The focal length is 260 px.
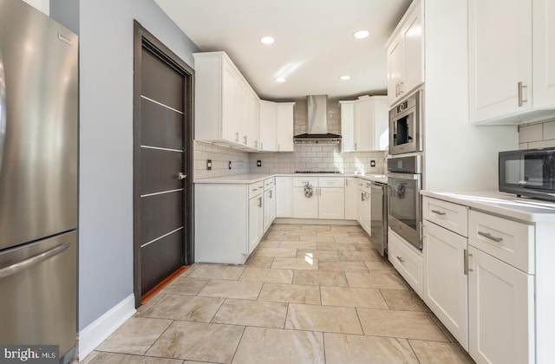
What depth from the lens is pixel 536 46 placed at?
1320 millimetres

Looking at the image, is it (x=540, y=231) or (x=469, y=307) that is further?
(x=469, y=307)

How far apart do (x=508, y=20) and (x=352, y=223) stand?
363 centimetres

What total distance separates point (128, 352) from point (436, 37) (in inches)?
113

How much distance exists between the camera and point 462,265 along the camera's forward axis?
1.38 meters

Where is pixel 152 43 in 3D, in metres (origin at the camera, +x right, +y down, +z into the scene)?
(-1.01, -1.12, 2.09)

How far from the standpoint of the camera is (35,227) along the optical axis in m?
1.15

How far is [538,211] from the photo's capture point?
0.95 m

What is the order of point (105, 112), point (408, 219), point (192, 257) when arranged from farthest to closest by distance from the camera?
point (192, 257), point (408, 219), point (105, 112)

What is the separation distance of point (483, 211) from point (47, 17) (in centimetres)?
222

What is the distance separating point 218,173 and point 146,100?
1.58 meters

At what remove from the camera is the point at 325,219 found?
479cm

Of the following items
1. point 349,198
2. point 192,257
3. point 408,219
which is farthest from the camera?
point 349,198

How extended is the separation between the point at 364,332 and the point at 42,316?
1710 mm

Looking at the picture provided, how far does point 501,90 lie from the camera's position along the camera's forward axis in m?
1.56

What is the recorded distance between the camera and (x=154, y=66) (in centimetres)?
227

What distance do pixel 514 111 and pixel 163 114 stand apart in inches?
102

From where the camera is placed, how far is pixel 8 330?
3.43 feet

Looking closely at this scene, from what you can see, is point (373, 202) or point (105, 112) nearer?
point (105, 112)

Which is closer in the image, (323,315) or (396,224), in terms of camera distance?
(323,315)

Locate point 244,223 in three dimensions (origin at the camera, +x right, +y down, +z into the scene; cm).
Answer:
(-35, 44, 276)

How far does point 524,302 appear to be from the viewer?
3.18 ft

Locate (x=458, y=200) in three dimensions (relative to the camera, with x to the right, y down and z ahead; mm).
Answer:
(972, 100, 1393)
